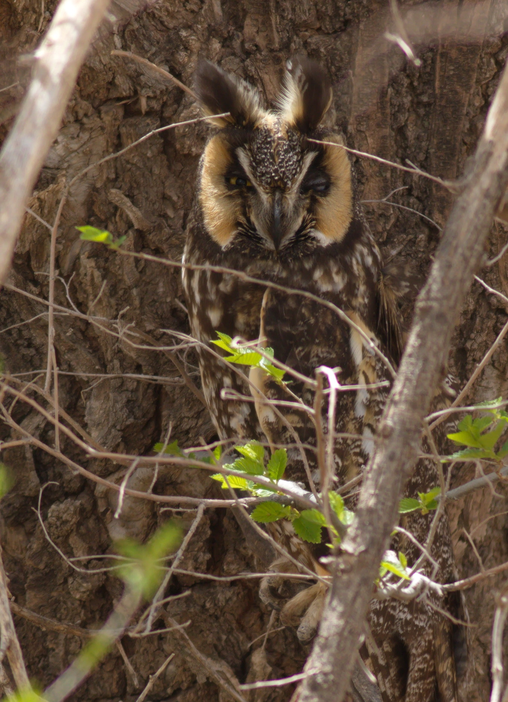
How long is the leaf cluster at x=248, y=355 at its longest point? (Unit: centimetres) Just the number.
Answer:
4.1
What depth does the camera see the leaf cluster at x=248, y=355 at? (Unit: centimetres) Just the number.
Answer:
53.9
